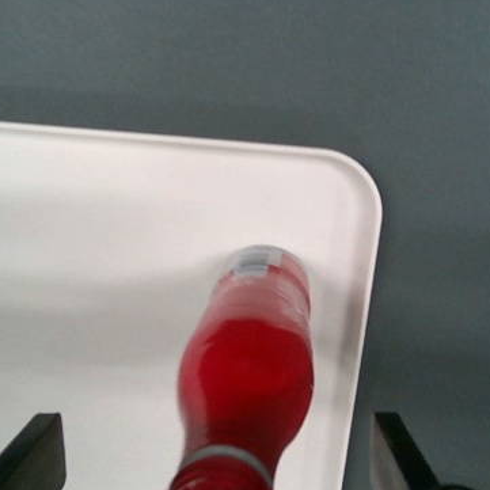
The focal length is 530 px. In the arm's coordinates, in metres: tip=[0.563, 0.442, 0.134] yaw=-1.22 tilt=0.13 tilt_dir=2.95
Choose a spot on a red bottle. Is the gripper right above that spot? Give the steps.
Red bottle: at (246, 375)
Going straight down, the gripper lands at: (212, 423)
Gap right in the image ~ 0.009 m
Gap up in the image ~ 0.007 m
Image right, in the arm's axes = (cos(yaw), sin(yaw)) = (cos(-1.22), sin(-1.22)) = (0.344, -0.939)
Image up, in the arm's axes = (-sin(yaw), cos(yaw)) = (0.939, 0.344)
Move = gap right * image right + gap up * image up = 0.009 * (0.344, -0.939) + 0.007 * (0.939, 0.344) = (0.010, -0.006) m
New position = tip + move = (0.563, 0.442) + (0.010, -0.006) = (0.573, 0.436) m
Distance to move = sqrt(0.010**2 + (-0.006)**2) = 0.012 m
Lined up (within 0.02 m)? 0.012 < 0.02, so yes
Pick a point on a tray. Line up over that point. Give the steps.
Tray: at (4, 273)
Going straight down, the gripper lands at: (212, 423)
Gap right in the image ~ -0.147 m
Gap up in the image ~ 0.000 m
Image right, in the arm's axes = (cos(yaw), sin(yaw)) = (cos(-1.22), sin(-1.22)) = (0.344, -0.939)
Image up, in the arm's axes = (-sin(yaw), cos(yaw)) = (0.939, 0.344)
Move = gap right * image right + gap up * image up = -0.147 * (0.344, -0.939) + 0.000 * (0.939, 0.344) = (-0.051, 0.138) m
New position = tip + move = (0.563, 0.442) + (-0.051, 0.138) = (0.512, 0.580) m
Distance to move = sqrt((-0.051)**2 + 0.138**2) = 0.147 m
Lined up before the move (within 0.02 m)? 0.147 >= 0.02, so no
